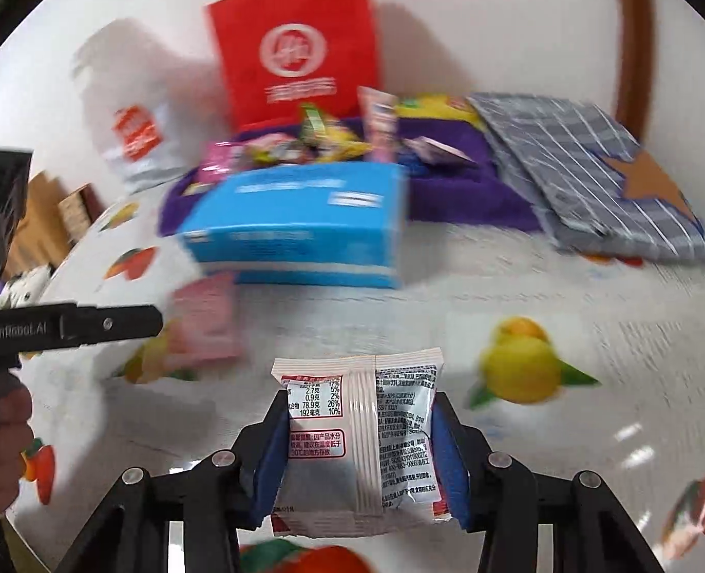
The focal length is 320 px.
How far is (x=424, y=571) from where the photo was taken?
93 mm

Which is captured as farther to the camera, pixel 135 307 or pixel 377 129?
pixel 377 129

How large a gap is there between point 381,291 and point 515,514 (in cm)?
17.1

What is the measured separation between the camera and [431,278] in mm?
216

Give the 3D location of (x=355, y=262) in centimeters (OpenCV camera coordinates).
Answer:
(0.2, -1.5, 19.7)

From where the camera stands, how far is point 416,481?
8.7 centimetres

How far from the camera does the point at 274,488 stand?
0.076 metres

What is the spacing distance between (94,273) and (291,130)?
333 mm

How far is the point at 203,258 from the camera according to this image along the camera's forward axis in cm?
21.9

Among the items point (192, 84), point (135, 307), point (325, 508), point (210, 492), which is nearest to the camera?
point (210, 492)

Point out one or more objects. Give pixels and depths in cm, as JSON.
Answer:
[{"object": "pink packet", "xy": [202, 324], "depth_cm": 18.9}, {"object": "white snack packet", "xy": [359, 420], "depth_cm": 9.7}, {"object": "fruit-print tablecloth", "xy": [586, 296], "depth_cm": 18.6}]

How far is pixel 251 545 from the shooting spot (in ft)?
0.352

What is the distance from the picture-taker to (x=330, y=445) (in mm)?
92

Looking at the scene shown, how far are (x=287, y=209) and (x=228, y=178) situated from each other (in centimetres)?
9.2

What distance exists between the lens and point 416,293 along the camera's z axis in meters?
0.208

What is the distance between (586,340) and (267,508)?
0.656 feet

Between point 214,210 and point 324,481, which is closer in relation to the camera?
point 324,481

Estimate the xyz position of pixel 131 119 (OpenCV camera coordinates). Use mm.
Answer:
(-351, -277, 362)
